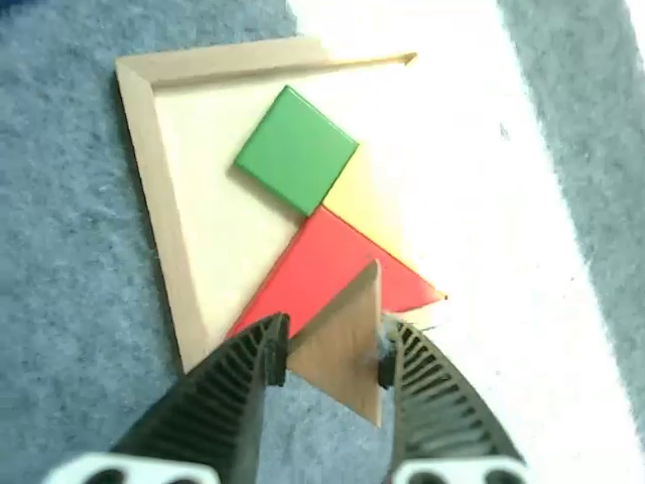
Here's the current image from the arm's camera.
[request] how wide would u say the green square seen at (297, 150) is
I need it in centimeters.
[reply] It's about 4 cm across.
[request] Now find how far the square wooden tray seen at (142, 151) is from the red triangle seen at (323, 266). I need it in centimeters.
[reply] I get 8 cm.
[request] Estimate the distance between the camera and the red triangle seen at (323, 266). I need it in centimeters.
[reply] Maybe 18 cm.
